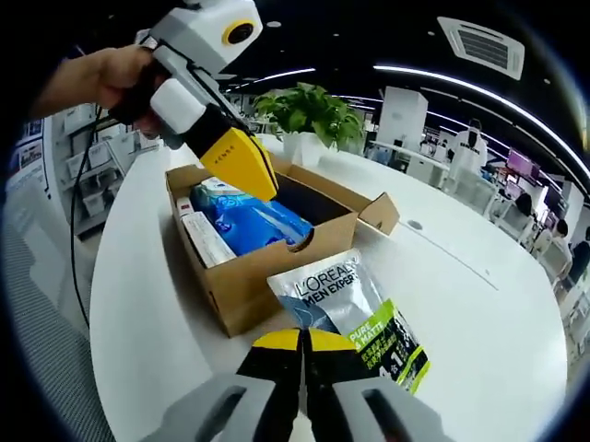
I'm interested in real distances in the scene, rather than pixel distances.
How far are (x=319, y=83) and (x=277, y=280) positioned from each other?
6647 mm

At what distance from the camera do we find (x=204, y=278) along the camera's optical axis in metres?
0.120

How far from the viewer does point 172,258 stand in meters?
0.227

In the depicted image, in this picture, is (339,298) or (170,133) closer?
(170,133)

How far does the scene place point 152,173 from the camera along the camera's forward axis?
534mm

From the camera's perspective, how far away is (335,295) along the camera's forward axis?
0.131 m

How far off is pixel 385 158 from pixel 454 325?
4206 millimetres

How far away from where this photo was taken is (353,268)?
14.8 centimetres

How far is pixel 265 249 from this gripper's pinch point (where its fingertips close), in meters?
0.060

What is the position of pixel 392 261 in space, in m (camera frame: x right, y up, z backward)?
(0.137, -0.038, -0.278)

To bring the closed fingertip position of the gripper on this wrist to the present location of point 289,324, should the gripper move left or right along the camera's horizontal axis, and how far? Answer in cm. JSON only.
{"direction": "left", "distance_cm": 2.5}

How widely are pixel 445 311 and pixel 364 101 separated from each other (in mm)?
6534

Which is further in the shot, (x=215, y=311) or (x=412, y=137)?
(x=412, y=137)

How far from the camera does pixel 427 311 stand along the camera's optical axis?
0.200m

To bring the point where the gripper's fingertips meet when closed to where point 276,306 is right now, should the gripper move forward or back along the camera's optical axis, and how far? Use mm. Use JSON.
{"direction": "forward", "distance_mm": 49}

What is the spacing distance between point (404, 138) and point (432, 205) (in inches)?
189.65

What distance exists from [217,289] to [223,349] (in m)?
0.075

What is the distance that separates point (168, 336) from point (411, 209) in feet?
1.874

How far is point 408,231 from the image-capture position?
1.201 ft

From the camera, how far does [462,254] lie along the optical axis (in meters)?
0.319

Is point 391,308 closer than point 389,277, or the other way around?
point 391,308

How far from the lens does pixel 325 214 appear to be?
221 millimetres

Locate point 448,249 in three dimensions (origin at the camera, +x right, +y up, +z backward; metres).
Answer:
(0.308, -0.024, -0.330)

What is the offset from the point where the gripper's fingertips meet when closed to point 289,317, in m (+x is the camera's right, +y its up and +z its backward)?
(-0.026, -0.025, -0.058)

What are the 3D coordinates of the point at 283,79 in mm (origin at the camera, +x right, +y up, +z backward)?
(-643, 5090, -4702)

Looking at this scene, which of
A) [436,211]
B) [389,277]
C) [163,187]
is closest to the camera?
[389,277]

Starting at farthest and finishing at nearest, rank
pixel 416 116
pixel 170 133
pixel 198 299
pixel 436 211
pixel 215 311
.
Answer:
1. pixel 416 116
2. pixel 436 211
3. pixel 198 299
4. pixel 215 311
5. pixel 170 133
